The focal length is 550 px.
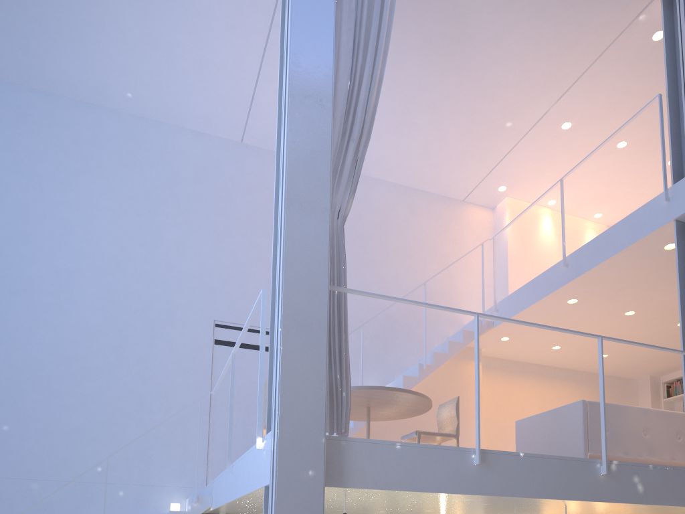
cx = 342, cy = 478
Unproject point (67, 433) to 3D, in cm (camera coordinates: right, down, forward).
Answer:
(-157, -26, 315)

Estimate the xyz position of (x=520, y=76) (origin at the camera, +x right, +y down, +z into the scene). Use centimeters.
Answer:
(102, -230, 316)

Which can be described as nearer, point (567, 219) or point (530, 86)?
point (530, 86)

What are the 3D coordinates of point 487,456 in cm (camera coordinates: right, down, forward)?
(51, -8, 194)

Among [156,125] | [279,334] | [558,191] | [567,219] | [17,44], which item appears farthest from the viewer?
[567,219]

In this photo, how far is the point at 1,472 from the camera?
302cm

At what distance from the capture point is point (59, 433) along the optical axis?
314 centimetres

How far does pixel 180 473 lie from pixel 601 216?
153 inches

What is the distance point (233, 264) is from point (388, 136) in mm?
1328

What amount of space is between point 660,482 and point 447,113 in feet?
8.76

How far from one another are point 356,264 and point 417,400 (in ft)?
5.98

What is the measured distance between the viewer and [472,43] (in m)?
2.96

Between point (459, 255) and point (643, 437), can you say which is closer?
point (643, 437)

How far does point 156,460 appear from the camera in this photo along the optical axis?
3.30m

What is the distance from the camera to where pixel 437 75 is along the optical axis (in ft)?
10.4

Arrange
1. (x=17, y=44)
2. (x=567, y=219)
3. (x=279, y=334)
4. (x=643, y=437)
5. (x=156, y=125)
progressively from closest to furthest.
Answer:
(x=279, y=334)
(x=643, y=437)
(x=17, y=44)
(x=156, y=125)
(x=567, y=219)

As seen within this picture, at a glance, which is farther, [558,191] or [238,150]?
[558,191]

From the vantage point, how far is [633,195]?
4197mm

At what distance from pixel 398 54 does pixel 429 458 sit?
2.55 metres

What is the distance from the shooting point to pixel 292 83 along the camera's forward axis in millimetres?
1756

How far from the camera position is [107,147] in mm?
3405

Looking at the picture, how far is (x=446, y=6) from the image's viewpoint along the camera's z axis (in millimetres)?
2754

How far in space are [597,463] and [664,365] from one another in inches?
120
